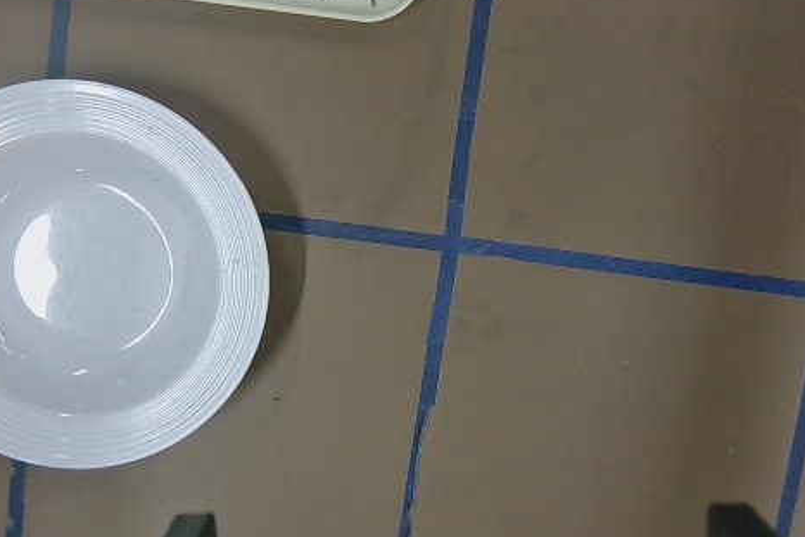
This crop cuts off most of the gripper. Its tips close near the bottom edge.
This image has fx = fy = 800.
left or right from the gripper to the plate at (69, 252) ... left
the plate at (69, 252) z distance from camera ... 47.6 cm
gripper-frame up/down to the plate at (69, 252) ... up 1.3 cm
